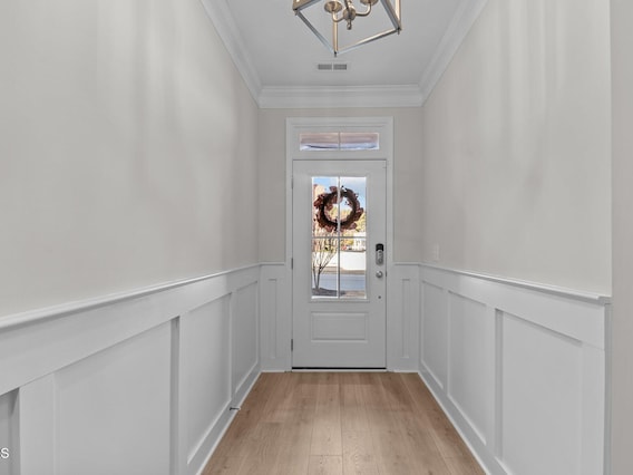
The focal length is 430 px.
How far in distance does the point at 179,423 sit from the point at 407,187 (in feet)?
9.28

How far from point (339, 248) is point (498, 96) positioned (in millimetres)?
2214

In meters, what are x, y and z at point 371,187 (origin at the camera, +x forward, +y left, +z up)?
(4.01, -0.52, 0.47)

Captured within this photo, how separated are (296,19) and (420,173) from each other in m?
1.79

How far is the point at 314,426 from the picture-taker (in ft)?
9.03

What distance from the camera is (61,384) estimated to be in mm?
1078

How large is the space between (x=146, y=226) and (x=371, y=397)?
2365 millimetres

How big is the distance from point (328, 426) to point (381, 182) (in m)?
2.20

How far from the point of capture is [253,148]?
12.4 feet

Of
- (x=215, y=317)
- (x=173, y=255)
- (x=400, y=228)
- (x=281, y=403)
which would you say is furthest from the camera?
(x=400, y=228)

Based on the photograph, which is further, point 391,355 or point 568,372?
point 391,355

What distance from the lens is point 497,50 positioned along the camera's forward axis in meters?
2.11

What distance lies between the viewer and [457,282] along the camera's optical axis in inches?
108

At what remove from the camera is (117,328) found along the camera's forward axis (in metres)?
1.34

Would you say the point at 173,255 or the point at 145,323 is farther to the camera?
the point at 173,255

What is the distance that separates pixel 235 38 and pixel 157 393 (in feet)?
7.61

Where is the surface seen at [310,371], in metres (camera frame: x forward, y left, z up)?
(3.96, 0.05, -1.24)

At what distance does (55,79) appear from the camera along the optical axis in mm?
1060

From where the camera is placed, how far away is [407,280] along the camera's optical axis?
398cm

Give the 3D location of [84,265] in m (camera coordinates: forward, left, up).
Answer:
(1.18, 0.63, -0.08)

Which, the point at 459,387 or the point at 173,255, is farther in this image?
the point at 459,387

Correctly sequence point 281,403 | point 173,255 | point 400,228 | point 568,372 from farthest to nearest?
point 400,228 > point 281,403 > point 173,255 > point 568,372

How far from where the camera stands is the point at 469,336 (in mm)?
2490
